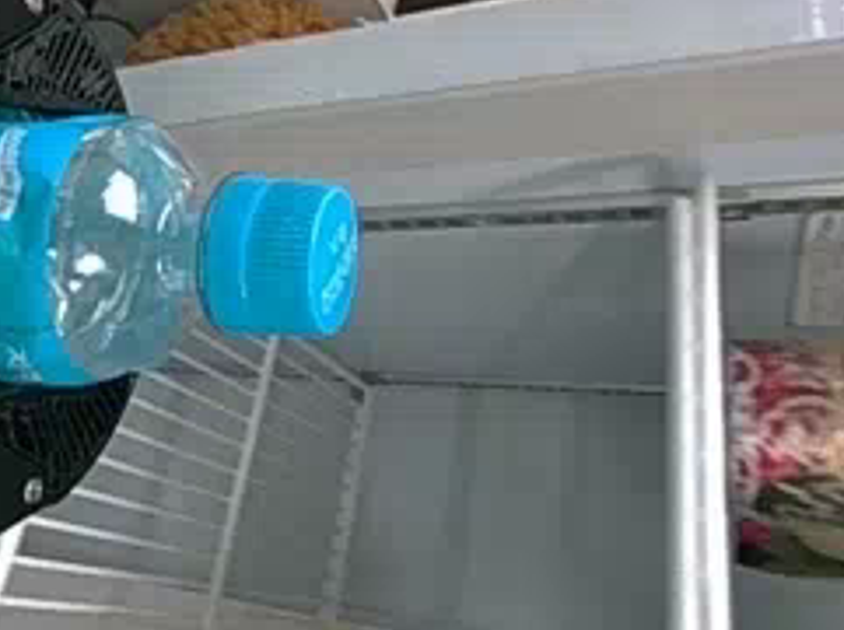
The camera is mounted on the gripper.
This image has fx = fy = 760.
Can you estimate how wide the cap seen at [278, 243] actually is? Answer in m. roughly 0.032m
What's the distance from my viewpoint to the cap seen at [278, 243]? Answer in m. roughly 0.147m
